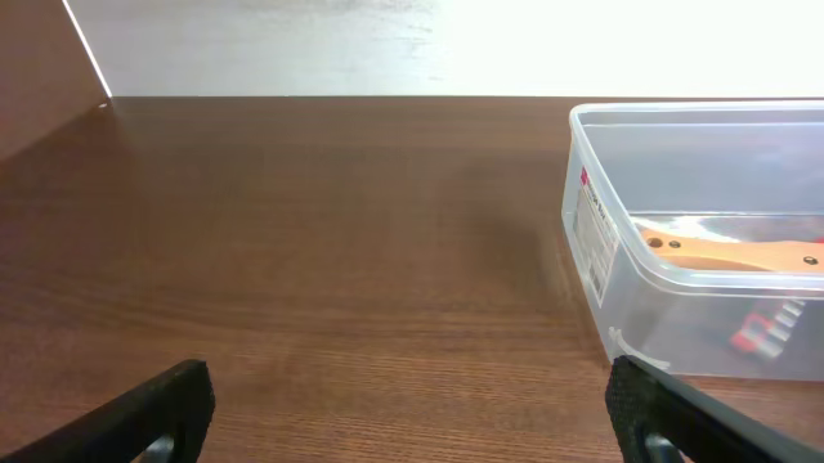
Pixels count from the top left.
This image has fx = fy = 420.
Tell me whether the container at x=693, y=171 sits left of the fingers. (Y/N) N
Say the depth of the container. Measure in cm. 34.0
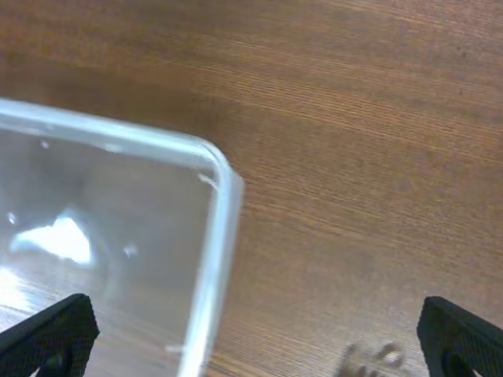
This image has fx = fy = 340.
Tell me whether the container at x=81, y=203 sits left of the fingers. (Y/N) Y
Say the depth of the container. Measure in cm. 35.4
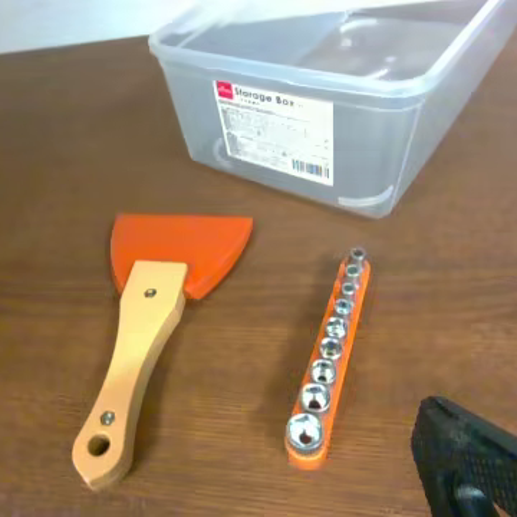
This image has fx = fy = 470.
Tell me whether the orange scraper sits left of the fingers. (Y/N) Y
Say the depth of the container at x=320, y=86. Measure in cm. 24.3
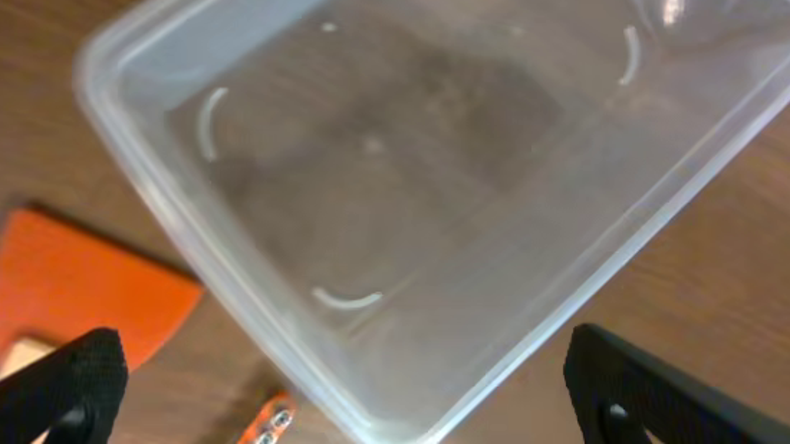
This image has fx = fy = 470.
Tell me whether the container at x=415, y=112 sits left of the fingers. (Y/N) N
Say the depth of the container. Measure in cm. 28.1
